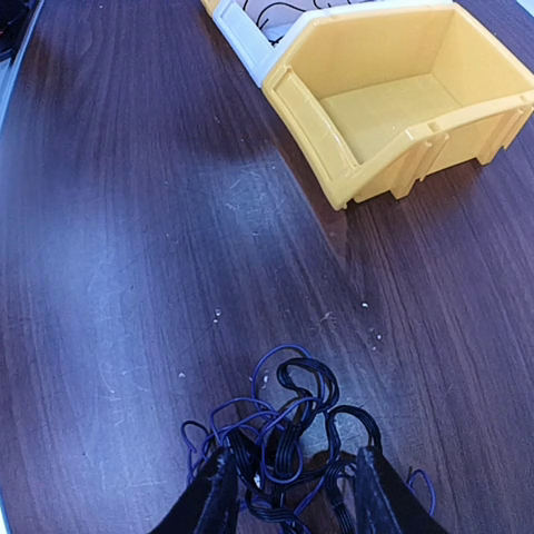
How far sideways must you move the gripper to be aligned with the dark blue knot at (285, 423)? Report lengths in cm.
Left: 0.5 centimeters
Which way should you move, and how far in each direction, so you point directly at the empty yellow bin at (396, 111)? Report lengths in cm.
Right: 8.6 centimeters, then up: 8.8 centimeters
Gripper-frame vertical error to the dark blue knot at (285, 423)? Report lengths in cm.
Down: 7.1 centimeters
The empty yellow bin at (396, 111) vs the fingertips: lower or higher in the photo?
Higher
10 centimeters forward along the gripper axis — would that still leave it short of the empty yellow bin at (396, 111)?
Yes
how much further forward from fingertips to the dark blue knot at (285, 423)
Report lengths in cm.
8.1 centimeters
